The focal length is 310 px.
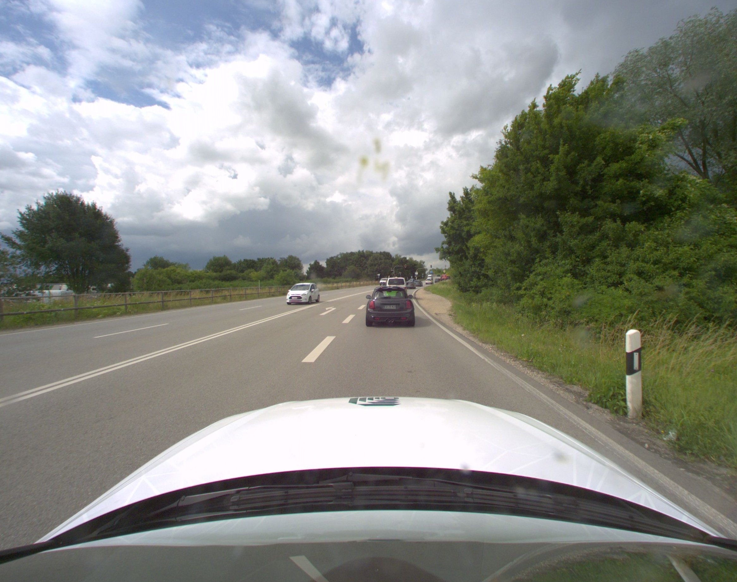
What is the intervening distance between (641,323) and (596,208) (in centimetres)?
487

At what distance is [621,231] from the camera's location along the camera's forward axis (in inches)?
396

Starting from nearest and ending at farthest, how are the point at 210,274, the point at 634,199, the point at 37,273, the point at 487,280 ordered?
1. the point at 634,199
2. the point at 487,280
3. the point at 37,273
4. the point at 210,274

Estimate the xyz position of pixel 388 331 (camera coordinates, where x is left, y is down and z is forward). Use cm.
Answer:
(-63, 125, 963)

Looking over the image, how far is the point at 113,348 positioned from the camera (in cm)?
767

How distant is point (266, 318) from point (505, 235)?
11544mm

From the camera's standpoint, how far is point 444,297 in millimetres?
33484

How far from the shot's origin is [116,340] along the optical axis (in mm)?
8856

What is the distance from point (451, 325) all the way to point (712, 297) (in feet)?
21.7

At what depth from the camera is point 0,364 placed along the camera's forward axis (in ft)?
20.3

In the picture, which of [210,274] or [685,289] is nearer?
[685,289]

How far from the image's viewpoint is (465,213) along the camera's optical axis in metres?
24.0

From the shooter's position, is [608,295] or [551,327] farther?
[551,327]

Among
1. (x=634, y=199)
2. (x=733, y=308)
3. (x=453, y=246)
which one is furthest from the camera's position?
(x=453, y=246)

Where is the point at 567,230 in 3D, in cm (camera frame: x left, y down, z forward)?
(-684, -207, 1044)

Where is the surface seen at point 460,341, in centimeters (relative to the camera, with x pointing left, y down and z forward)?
(-233, 127, 782)

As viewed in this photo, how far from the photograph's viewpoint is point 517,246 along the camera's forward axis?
12563 millimetres

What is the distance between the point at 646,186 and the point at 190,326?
16.0 meters

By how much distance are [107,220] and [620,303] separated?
161ft

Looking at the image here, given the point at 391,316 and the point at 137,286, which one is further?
the point at 137,286

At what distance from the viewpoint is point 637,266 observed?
8.36m

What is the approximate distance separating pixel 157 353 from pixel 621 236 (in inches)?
517

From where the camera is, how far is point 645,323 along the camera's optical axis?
692 centimetres
